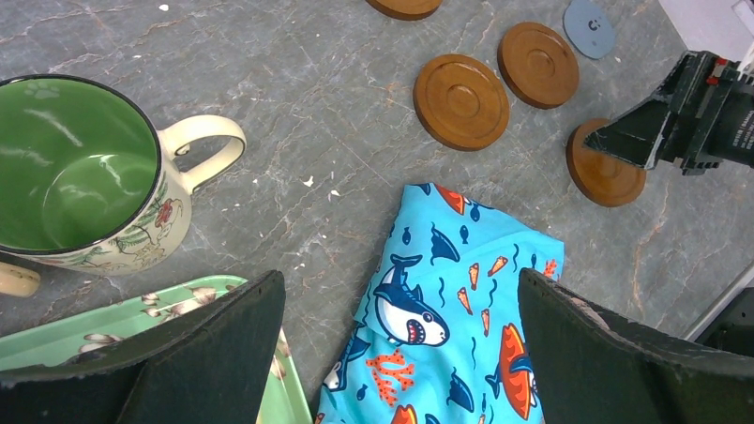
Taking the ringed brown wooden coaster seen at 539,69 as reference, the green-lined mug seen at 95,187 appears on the left side in the photo.
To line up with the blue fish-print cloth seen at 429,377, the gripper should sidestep right.
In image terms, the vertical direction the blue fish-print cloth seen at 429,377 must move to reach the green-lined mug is up.
